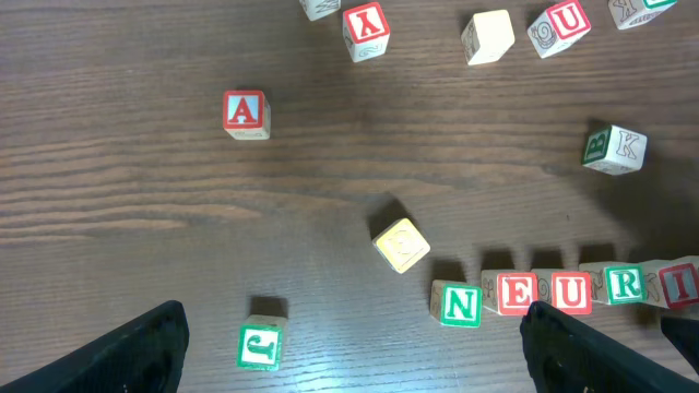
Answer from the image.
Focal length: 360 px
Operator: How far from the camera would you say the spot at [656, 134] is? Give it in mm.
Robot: Around 312 mm.
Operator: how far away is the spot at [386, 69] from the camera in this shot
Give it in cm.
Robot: Around 30.7 cm.
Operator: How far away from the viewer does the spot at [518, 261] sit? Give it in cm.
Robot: Around 29.4 cm.
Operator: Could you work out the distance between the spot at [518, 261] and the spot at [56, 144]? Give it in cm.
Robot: Around 39.2 cm.
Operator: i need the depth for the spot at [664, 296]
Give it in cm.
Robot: Around 26.5 cm.
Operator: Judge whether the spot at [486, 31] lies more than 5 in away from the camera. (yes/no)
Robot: Yes.
